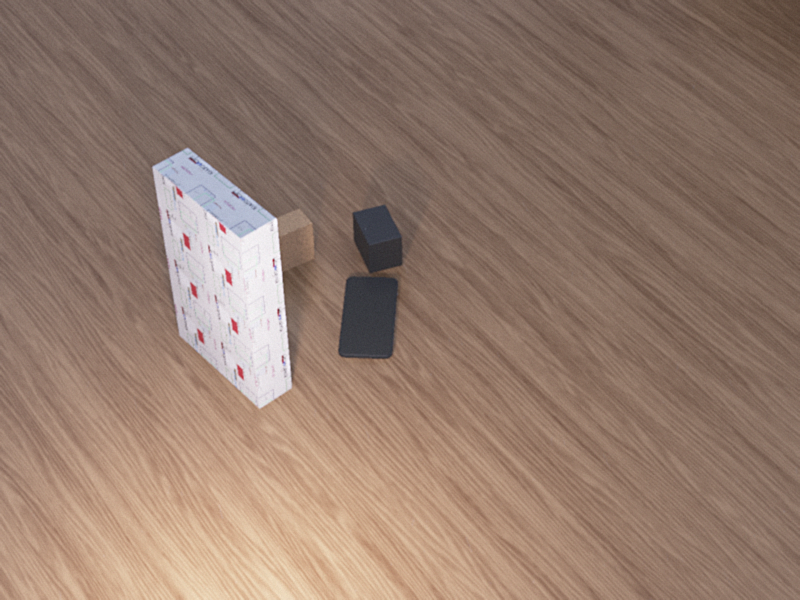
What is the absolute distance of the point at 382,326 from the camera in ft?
7.270

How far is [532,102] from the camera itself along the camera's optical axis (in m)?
2.589

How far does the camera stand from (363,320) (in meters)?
2.225

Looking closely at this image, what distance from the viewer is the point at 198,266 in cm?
203.8

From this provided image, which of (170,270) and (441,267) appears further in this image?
(441,267)

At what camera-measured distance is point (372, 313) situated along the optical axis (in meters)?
2.234

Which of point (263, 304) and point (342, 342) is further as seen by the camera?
point (342, 342)

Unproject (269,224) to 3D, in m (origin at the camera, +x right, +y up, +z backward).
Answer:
(-0.162, 0.094, -1.917)

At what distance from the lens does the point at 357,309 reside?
224.0 centimetres

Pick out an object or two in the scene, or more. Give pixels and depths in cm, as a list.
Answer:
- phone (368, 317): 222.9 cm

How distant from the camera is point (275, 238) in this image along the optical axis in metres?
1.940

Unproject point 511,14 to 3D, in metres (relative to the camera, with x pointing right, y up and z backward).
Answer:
(0.200, 0.511, -2.767)

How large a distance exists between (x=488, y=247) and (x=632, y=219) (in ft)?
0.762

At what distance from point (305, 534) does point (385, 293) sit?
436mm

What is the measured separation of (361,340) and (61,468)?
17.80 inches

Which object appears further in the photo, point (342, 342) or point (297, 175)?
point (297, 175)

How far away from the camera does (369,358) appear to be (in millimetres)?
2181

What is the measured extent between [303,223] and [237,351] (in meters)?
0.278
